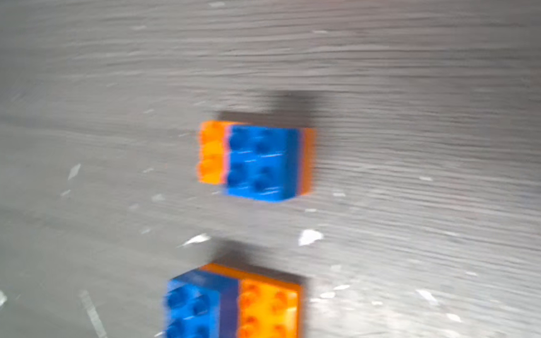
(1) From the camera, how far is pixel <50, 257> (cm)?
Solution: 36.0
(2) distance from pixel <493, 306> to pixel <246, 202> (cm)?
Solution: 13.8
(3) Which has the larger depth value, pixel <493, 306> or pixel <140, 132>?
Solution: pixel <140, 132>
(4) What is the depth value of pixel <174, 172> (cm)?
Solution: 28.0
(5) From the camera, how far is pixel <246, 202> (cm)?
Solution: 24.9
